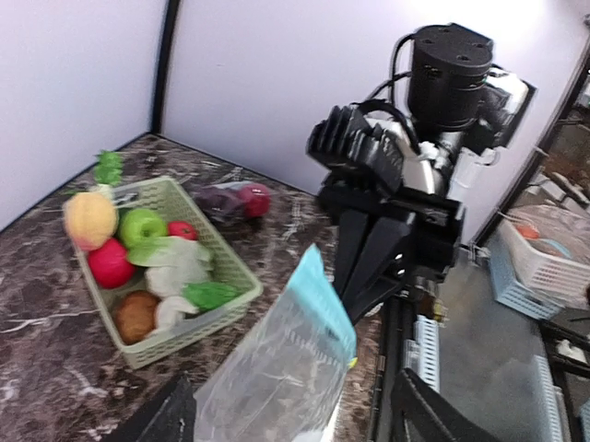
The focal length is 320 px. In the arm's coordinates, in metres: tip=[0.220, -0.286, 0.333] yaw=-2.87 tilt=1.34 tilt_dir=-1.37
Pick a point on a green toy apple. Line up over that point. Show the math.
Green toy apple: pixel (140, 225)
Spot straight below the gripper: below the picture
Offset right in the picture: about -0.159 m
Offset up in the picture: about 0.292 m
Picture right, in the arm's axes = (cos(yaw), sin(yaw)) = (cos(-2.87), sin(-2.87)) = (-0.963, -0.268)
Picture up, in the arm's axes = (-sin(yaw), cos(yaw)) = (0.268, -0.963)
Move = offset right * picture right + offset up * picture up = -0.159 * (-0.963, -0.268) + 0.292 * (0.268, -0.963) = (0.231, -0.239) m
Goal = tip + move = (0.220, -0.286) + (0.231, -0.239) = (0.451, -0.525) m
Distance to move = sqrt(0.231^2 + (-0.239)^2) = 0.332 m
Already lined up (within 0.02 m)? 0.332 >= 0.02, so no
